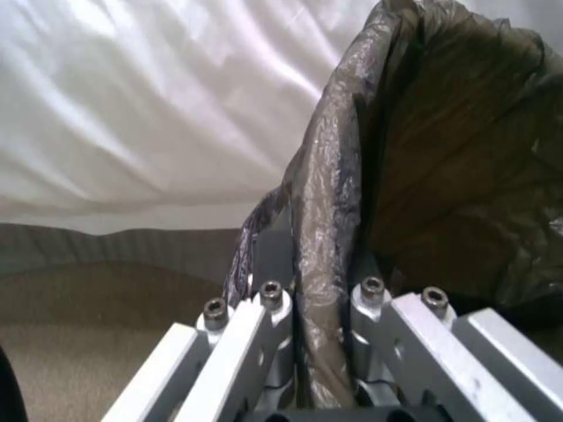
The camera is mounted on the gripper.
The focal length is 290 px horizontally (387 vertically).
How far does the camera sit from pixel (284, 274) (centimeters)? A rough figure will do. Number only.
11
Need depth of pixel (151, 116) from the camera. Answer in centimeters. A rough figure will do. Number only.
28
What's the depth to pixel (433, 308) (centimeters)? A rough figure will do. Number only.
9
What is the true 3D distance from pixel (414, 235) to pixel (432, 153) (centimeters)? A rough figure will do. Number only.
5
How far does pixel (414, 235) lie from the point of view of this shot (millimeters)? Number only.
219
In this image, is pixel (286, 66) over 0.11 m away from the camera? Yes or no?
Yes.
